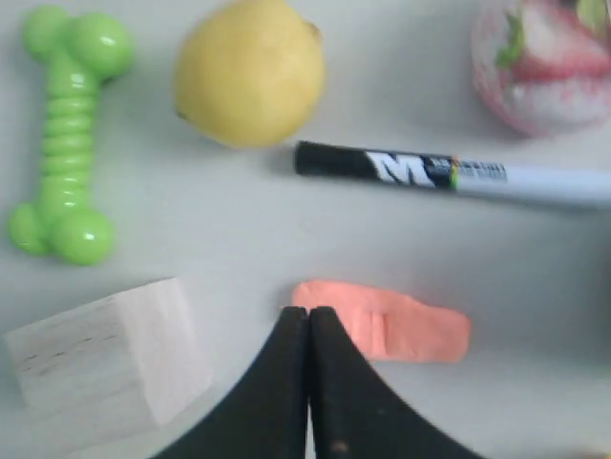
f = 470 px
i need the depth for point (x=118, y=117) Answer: 26.4 centimeters
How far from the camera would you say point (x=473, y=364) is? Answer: 22.8 centimeters
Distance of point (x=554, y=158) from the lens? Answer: 21.6 centimeters
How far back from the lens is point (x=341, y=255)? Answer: 24.0 centimeters
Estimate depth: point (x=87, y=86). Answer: 24.7 centimeters
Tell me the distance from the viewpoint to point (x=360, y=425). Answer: 6.9 centimeters
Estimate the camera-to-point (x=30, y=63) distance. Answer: 27.5 centimeters
